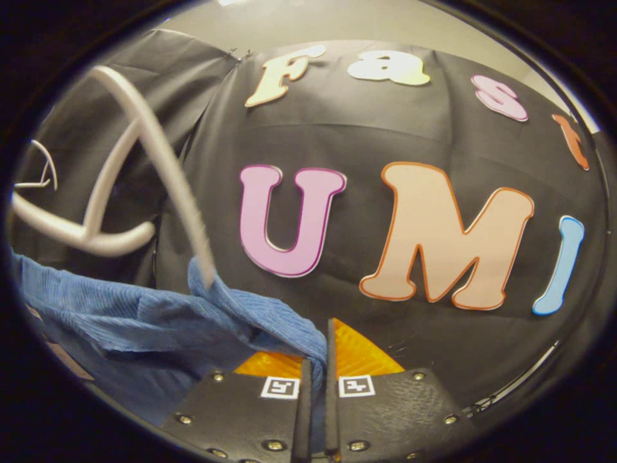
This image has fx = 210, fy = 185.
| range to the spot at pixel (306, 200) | 0.43 m |
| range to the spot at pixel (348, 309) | 0.39 m |
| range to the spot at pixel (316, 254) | 0.42 m |
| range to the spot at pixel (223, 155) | 0.56 m |
